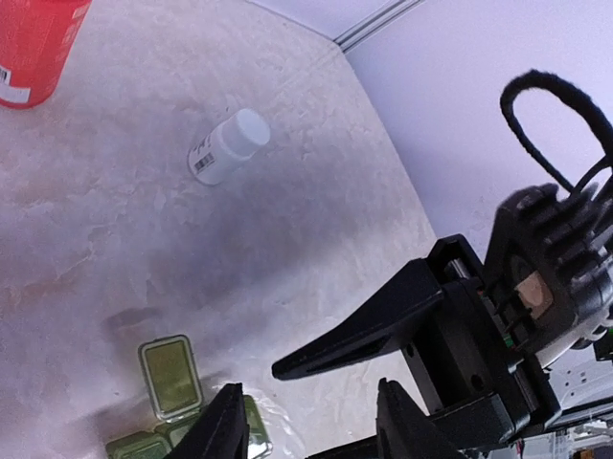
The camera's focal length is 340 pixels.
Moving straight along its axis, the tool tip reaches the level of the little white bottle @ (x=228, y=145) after 15 cm.
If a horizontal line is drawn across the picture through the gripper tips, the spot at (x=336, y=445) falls below it.
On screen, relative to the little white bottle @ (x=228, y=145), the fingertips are lower.
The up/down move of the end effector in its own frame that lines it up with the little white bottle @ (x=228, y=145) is 4 cm up.
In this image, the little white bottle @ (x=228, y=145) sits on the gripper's left.
